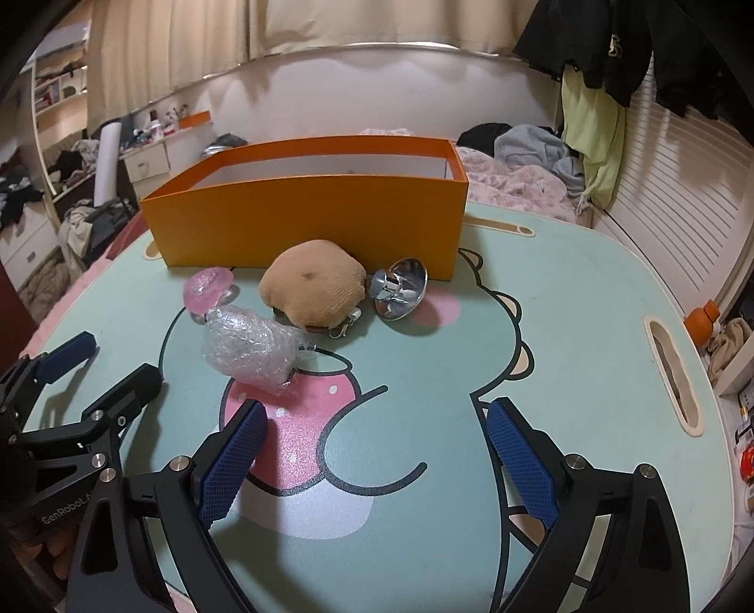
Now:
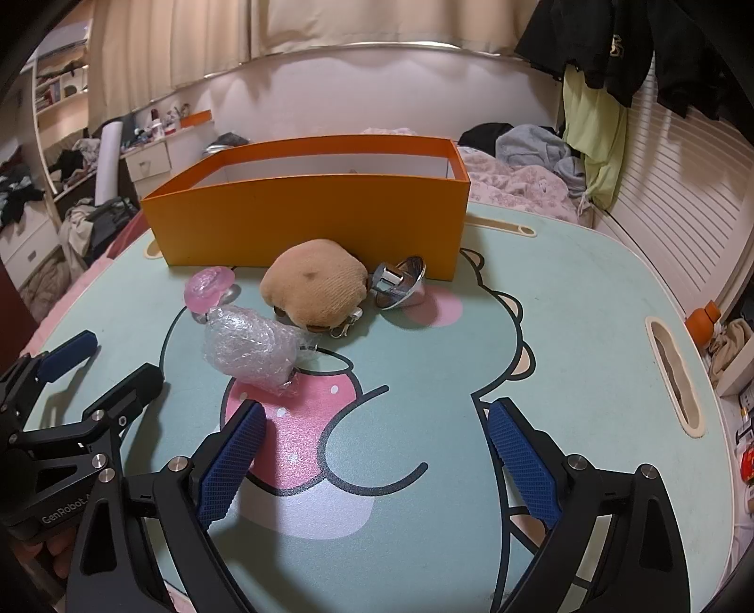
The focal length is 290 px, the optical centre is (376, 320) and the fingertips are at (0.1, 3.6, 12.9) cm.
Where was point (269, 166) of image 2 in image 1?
[267, 167]
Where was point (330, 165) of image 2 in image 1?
[328, 166]
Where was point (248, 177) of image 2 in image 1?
[247, 177]
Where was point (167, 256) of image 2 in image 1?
[166, 257]
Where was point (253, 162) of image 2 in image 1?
[252, 163]
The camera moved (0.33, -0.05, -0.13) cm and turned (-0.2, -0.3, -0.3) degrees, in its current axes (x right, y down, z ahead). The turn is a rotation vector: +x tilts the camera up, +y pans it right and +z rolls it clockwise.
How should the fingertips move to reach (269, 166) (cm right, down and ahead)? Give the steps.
Match in image 1: (267, 167)
Lens distortion: too large to triangulate
Depth ≈ 24.8 cm
Right of the camera ≈ -10.8 cm
Down from the camera ≈ -15.5 cm
Offset = (right, down, depth) - fingertips = (-10.8, -15.5, 24.8) - (0.1, 3.6, 12.9) = (-10.9, -19.1, 11.9) cm
Between the fingers? no
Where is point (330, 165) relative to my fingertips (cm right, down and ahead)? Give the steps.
Match in image 1: (328, 166)
Lens distortion: too large to triangulate
Depth ≈ 24.2 cm
Right of the camera ≈ -4.3 cm
Down from the camera ≈ -14.5 cm
Offset = (right, down, depth) - fingertips = (-4.3, -14.5, 24.2) - (0.1, 3.6, 12.9) = (-4.4, -18.1, 11.3) cm
Between the fingers? no
